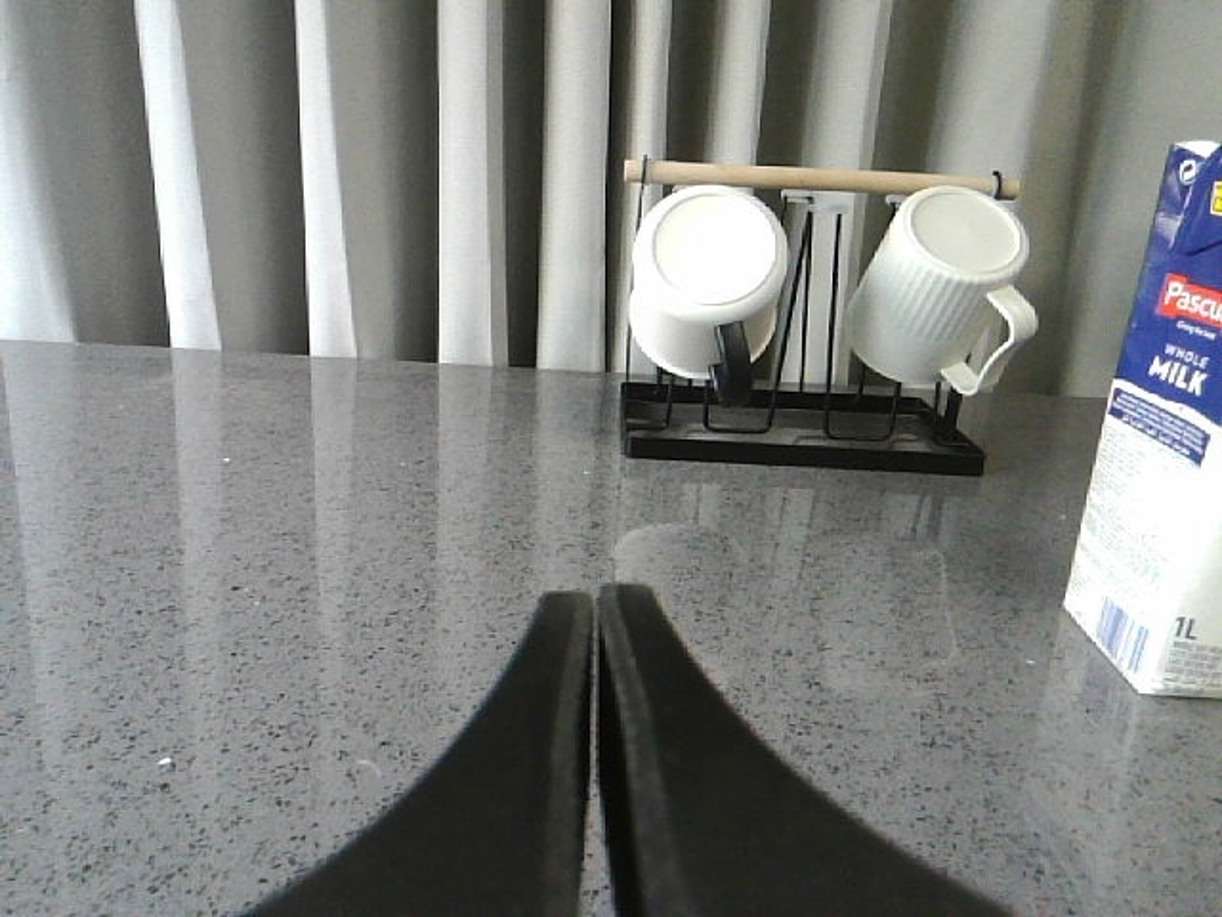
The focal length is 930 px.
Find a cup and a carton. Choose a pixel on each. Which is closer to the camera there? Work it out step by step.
Cup: pixel (948, 258), depth ≈ 51.9 cm
Carton: pixel (1142, 593), depth ≈ 36.2 cm
Comparison: 36.2 < 51.9
Answer: carton
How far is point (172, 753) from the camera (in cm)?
29.8
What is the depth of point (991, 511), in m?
0.53
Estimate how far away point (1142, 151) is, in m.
0.73
